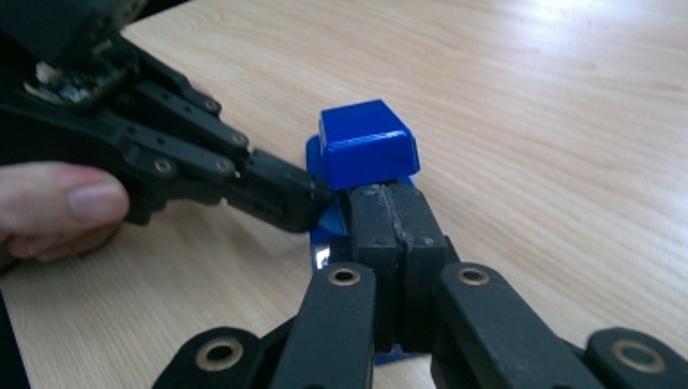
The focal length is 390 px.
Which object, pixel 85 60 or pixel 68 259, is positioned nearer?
pixel 85 60

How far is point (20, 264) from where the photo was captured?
20.6 cm

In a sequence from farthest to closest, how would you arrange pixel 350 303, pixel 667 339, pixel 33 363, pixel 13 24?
pixel 33 363, pixel 667 339, pixel 13 24, pixel 350 303

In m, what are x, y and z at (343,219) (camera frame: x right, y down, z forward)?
(0.000, 0.011, 0.166)

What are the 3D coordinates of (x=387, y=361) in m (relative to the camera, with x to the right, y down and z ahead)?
(0.016, 0.061, 0.142)

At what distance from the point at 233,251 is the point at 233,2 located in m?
0.35

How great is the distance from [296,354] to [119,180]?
0.11 m

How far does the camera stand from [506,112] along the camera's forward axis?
0.785ft

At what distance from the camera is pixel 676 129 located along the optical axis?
209 mm

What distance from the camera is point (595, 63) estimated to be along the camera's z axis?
264 millimetres

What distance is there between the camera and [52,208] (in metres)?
0.12

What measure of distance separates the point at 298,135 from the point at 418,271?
18.9cm

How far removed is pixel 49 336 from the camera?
0.17 meters

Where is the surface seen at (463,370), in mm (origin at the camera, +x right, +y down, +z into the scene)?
(20, 29, 65)

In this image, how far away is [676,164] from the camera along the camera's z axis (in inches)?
7.55

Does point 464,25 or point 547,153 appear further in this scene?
point 464,25

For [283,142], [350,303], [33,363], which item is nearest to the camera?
[350,303]

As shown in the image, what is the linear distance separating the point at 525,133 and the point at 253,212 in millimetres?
161

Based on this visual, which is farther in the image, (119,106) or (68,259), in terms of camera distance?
(68,259)

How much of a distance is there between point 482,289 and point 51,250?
183 millimetres

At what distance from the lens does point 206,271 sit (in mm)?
186

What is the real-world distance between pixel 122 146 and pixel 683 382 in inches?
5.76

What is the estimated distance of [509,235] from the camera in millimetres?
176
